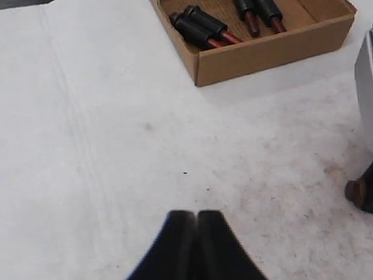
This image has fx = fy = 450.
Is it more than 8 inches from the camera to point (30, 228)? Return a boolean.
True

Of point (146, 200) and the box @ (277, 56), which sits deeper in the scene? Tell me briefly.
Of point (146, 200) and the box @ (277, 56), the camera is farther from the box @ (277, 56).

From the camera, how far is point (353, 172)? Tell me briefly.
In this image, the depth of point (353, 172) is roughly 35.1 centimeters.

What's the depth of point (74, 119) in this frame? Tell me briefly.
From where the picture was taken, point (74, 119) is about 37.4 centimeters away.

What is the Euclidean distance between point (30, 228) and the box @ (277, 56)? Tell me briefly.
The Euclidean distance from point (30, 228) to the box @ (277, 56) measures 24.9 centimeters.

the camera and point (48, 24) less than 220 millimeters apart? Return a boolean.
False

